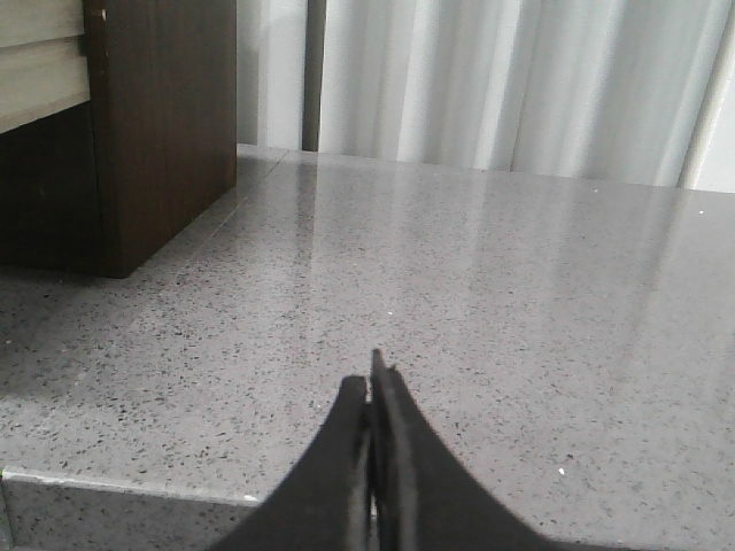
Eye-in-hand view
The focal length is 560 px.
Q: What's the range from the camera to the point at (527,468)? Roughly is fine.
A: 25 cm
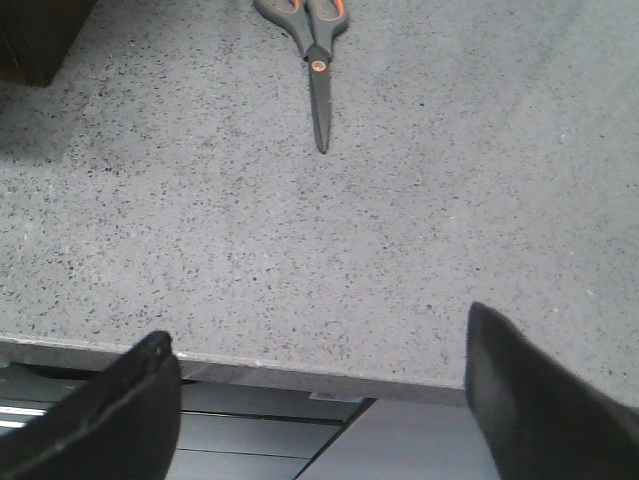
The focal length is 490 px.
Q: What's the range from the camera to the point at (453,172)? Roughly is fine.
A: 35 cm
